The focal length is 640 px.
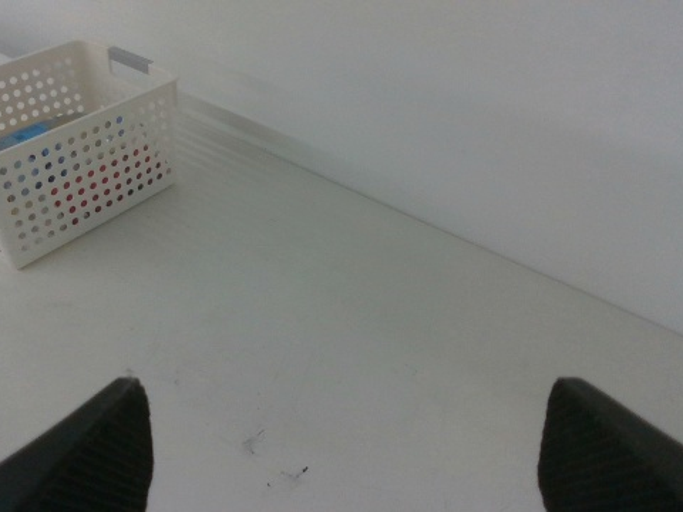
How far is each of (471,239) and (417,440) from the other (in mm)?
299

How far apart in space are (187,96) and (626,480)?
94.4 cm

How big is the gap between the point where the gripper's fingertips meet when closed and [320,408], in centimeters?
45.3

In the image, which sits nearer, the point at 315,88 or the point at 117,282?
the point at 117,282

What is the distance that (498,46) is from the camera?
63.7 cm

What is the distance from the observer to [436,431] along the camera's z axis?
55.7 cm

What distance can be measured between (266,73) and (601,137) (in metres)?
0.420

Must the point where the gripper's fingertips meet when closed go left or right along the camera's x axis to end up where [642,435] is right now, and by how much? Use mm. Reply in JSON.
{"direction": "right", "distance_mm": 43}

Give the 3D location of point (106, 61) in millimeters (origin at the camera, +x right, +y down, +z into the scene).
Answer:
(-290, -239, 780)

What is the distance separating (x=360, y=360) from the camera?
61.0 centimetres

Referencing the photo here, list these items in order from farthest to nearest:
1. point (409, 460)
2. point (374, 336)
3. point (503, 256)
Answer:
point (503, 256), point (374, 336), point (409, 460)

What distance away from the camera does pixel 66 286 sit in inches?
25.40

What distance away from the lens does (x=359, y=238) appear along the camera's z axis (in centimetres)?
76.5

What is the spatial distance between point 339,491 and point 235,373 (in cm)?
14.5

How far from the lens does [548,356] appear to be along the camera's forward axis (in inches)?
25.41

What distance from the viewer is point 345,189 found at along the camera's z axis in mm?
844

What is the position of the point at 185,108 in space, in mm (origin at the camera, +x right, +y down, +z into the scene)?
(-238, -225, 974)

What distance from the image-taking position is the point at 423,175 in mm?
768

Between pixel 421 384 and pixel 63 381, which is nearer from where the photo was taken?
pixel 63 381

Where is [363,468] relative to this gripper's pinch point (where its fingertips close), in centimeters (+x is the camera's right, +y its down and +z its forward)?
(1.7, 13.8, 40.0)

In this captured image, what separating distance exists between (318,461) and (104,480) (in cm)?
44.5

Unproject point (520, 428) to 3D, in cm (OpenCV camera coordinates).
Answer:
(15.5, 15.0, 57.1)

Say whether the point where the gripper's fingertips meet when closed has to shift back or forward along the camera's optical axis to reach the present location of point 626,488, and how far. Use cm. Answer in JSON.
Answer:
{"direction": "back", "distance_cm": 2.6}

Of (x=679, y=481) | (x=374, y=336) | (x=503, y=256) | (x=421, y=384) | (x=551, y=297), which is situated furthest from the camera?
(x=503, y=256)

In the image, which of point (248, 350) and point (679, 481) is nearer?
point (679, 481)

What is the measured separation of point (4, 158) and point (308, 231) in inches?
13.16

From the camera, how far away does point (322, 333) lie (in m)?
0.632
